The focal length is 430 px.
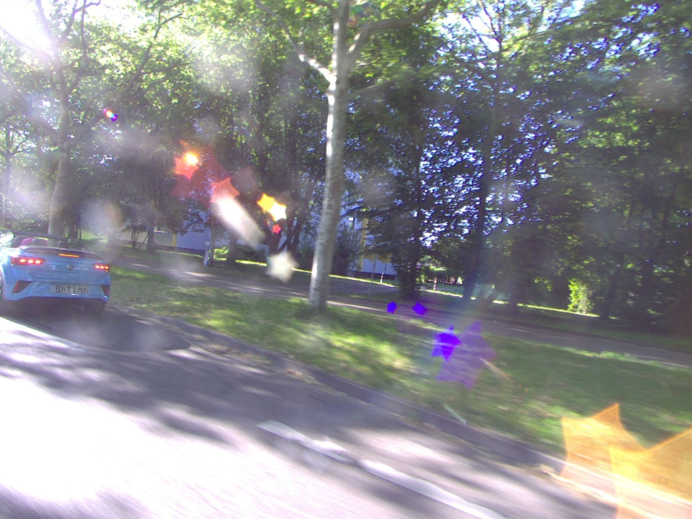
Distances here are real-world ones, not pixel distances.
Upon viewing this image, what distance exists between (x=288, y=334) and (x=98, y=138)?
22.0 metres

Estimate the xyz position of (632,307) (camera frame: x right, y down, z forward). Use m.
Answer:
(10.22, 1.67, 15.58)

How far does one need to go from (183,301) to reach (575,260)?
13.5m

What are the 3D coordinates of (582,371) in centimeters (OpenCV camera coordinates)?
(420, 192, 768)

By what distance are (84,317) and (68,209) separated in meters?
30.0

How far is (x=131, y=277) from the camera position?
14527 millimetres

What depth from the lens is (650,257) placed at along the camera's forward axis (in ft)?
52.3

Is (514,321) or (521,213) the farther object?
(521,213)

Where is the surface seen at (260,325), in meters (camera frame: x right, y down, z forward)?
(-1.64, 1.21, 8.03)

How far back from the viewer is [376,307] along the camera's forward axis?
15.0m

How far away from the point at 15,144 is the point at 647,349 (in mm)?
51119

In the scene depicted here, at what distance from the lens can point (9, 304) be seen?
6.86 m

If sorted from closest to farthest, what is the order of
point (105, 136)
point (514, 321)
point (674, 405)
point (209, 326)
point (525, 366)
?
1. point (674, 405)
2. point (525, 366)
3. point (209, 326)
4. point (514, 321)
5. point (105, 136)

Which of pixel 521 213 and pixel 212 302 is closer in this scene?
pixel 212 302

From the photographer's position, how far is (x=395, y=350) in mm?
7558

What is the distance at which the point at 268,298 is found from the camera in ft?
44.7

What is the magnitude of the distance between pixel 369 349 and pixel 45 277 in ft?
18.4

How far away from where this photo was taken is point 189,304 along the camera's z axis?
10686 millimetres

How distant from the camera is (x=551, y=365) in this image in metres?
8.02

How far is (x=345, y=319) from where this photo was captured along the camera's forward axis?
33.1ft

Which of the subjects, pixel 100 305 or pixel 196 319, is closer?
pixel 100 305

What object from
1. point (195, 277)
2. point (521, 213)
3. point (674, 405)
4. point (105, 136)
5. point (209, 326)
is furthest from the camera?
point (105, 136)

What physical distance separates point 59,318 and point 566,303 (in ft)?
102
